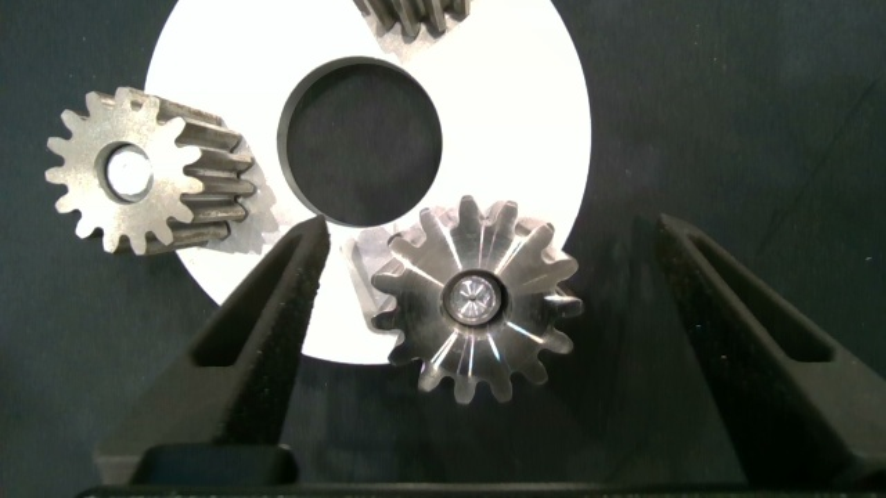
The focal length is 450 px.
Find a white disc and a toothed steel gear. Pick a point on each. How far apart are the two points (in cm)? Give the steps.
White disc: pixel (244, 50), depth ≈ 13.0 cm
Toothed steel gear: pixel (475, 271), depth ≈ 10.7 cm
Difference in the image plane ≈ 9.1 cm
Depth difference = 13.0 − 10.7 = 2.3 cm
Straight-line distance = √(difference in the image plane² + depth difference²) = √(9.1² + 2.3²) = 9.4 cm
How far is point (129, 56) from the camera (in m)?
0.144
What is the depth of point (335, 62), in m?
0.132
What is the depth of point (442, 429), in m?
0.150
